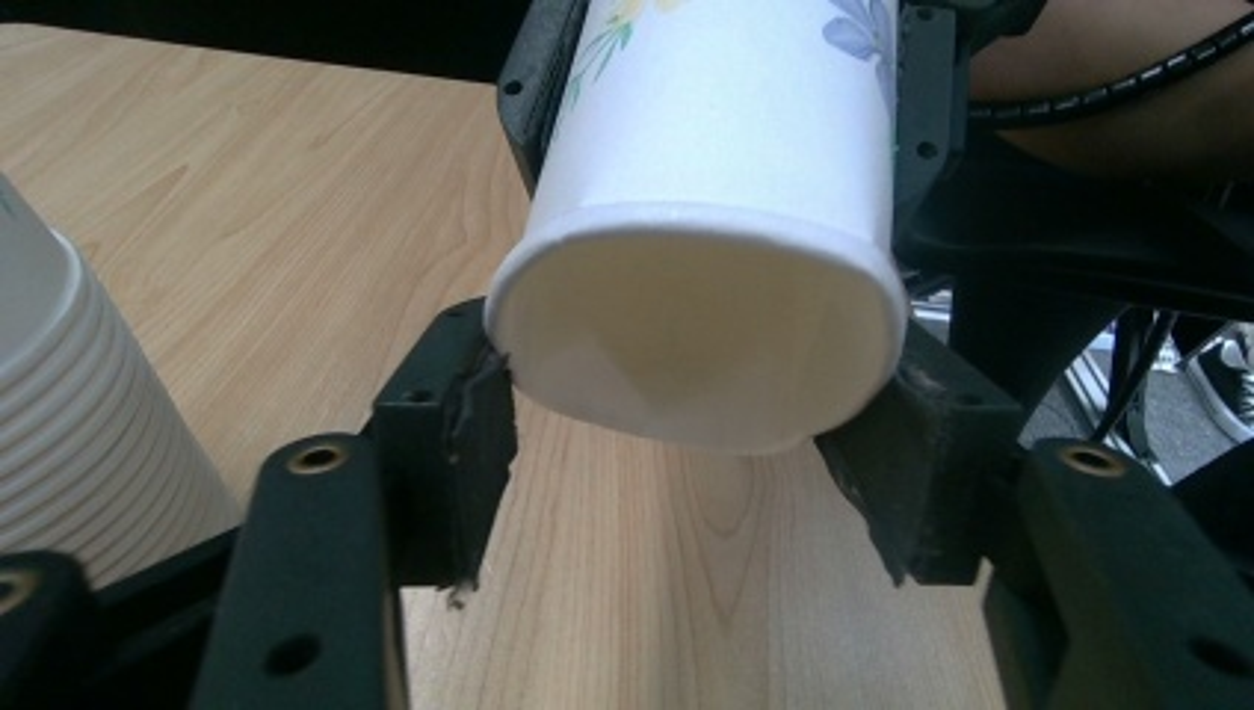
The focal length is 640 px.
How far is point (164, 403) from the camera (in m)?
0.159
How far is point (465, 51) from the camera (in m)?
0.499
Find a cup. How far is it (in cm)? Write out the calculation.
Position in the image: (693, 318)
Edge pixels: (527, 226), (888, 226)
Span in pixels = 888 − 527 = 361 px
Physical span ≈ 4.2 cm
Depth = focal length × physical span ÷ span in pixels = 640 × 4.2 ÷ 361 = 7.4 cm
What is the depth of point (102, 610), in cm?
6.1
